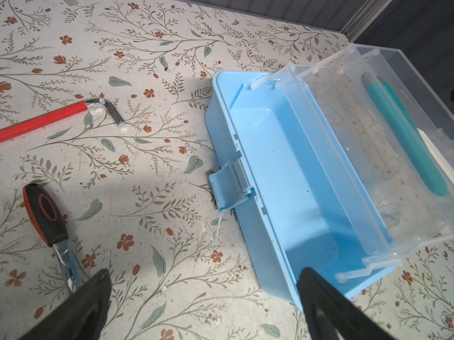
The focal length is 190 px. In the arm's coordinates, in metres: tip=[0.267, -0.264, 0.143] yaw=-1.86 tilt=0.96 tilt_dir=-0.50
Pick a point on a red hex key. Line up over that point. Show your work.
Red hex key: pixel (21, 130)
Spot straight below the gripper: (169, 276)
Gap right in the picture ≈ -0.176 m
Gap up in the picture ≈ 0.140 m
Picture right, in the arm's axes = (cos(yaw), sin(yaw)) = (cos(-1.86), sin(-1.86)) = (-0.285, -0.958)
Picture up, in the arm's axes = (-sin(yaw), cos(yaw)) = (0.958, -0.285)
Move = gap right × picture right + gap up × picture up = -0.176 × (-0.285, -0.958) + 0.140 × (0.958, -0.285) = (0.184, 0.129) m
New position = tip + move = (0.267, -0.264) + (0.184, 0.129) = (0.451, -0.135) m
Length of the move = √(0.184² + 0.129²) = 0.225 m
Lined up before moving (within 0.02 m)? 0.225 ≥ 0.02, so no
